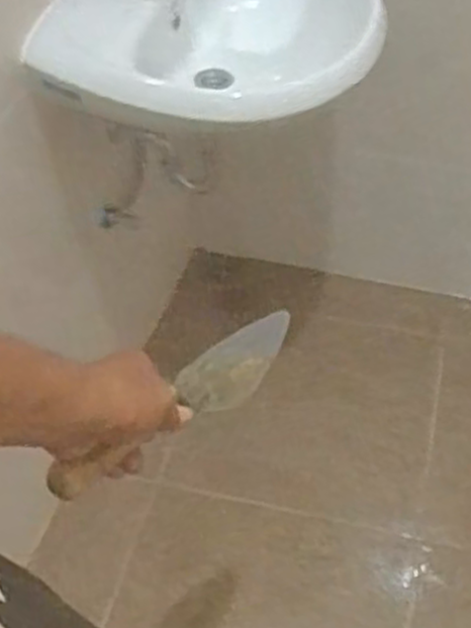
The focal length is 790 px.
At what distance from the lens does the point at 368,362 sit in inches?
67.84

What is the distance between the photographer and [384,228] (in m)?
1.769

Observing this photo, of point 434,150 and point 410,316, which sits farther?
point 410,316

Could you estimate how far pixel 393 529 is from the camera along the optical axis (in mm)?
1451

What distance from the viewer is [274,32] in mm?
1306

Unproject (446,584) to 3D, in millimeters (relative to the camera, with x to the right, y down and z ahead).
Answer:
(366, 469, 1366)

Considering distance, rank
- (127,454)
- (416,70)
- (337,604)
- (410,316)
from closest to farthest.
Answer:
1. (127,454)
2. (337,604)
3. (416,70)
4. (410,316)

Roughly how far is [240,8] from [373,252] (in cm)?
71.9

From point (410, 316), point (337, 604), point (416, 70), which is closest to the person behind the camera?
point (337, 604)

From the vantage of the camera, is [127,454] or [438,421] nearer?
[127,454]

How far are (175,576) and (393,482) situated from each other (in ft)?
1.470

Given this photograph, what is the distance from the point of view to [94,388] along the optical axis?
1.688 feet

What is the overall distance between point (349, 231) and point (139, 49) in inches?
28.34

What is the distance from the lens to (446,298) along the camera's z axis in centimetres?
186.3

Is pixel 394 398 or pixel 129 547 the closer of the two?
pixel 129 547

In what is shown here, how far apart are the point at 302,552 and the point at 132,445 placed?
0.901m

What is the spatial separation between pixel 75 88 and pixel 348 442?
0.889m

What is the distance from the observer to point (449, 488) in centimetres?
151.1

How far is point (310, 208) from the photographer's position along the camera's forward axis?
5.695ft

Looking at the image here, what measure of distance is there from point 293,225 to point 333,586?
0.780m

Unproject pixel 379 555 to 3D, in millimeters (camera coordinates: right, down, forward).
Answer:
(258, 434, 1414)

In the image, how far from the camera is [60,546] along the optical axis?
1.410 meters

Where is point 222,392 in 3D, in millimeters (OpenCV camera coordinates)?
(-11, 70, 712)
